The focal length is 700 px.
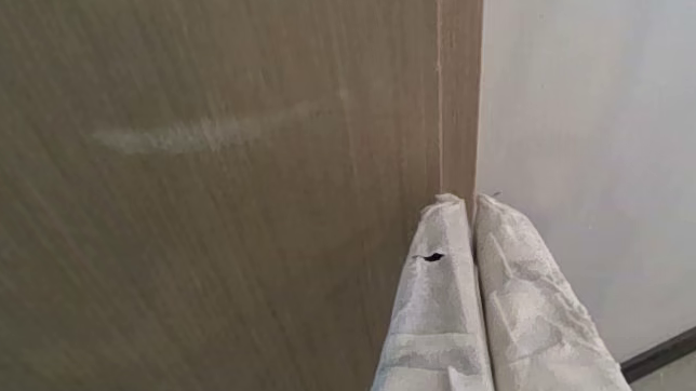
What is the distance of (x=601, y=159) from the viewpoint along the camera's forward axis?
456mm

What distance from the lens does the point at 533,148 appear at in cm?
42.1

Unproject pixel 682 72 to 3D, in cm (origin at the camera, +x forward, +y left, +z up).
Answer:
(42.3, -20.5, 7.5)

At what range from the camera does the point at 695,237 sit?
1.981 ft

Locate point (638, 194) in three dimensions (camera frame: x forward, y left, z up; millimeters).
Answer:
(507, -215, 1)

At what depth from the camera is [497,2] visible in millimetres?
334

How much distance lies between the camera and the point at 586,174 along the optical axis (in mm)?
462

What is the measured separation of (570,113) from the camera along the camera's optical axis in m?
0.410

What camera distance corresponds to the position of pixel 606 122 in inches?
16.91

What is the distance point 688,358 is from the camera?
31.51 inches

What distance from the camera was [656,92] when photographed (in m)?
0.428

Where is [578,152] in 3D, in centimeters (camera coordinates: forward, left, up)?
(44.1, -14.6, 2.7)
